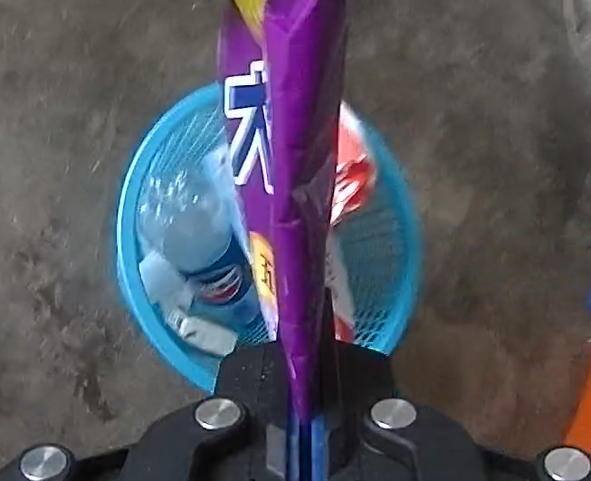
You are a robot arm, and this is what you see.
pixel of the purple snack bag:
291,138
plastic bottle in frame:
Yes.
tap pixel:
Not in frame.
